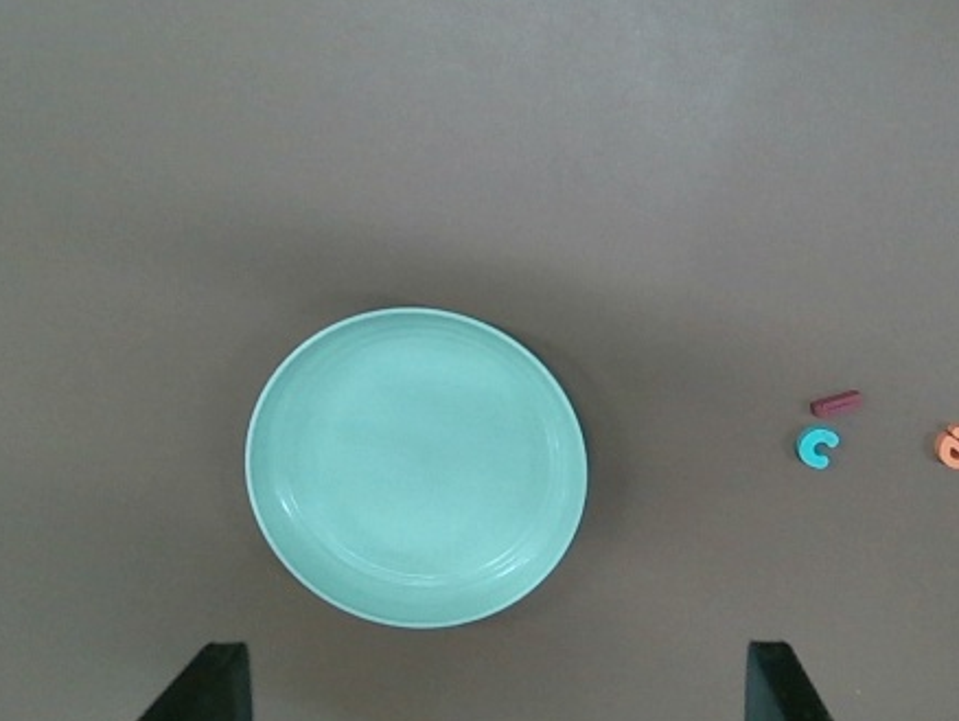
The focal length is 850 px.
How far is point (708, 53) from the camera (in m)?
0.462
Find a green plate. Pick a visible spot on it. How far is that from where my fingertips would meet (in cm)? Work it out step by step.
Where the fingertips would meet: pixel (500, 661), depth ~ 16.4 cm
Green plate: pixel (419, 450), depth ~ 50.8 cm
Forward = object depth - fingertip depth = 50.8 - 16.4 = 34.4 cm
Right of the fingertips ~ -7.0 cm
Down from the fingertips ~ 0.3 cm
Distance = sqrt(forward**2 + right**2 + down**2) = sqrt(34.4**2 + (-7.0)**2 + 0.3**2) = 35.1 cm
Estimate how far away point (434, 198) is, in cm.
47.9
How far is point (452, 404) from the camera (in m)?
0.502
